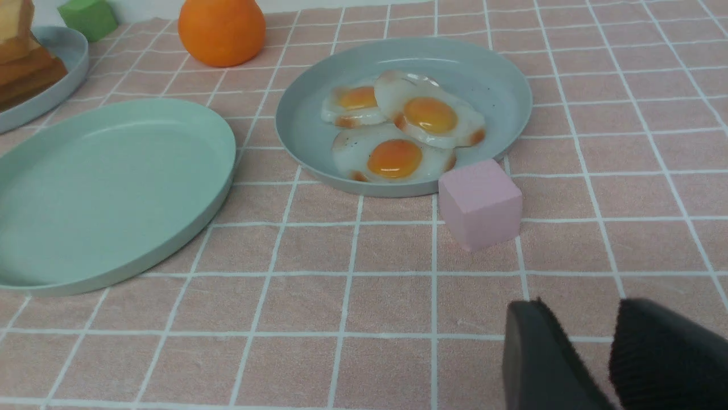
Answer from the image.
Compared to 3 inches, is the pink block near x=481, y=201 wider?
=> no
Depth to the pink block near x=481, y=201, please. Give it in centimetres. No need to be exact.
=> 28
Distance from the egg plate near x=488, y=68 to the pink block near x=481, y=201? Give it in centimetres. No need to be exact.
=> 18
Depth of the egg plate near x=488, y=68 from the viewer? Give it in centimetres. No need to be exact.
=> 42
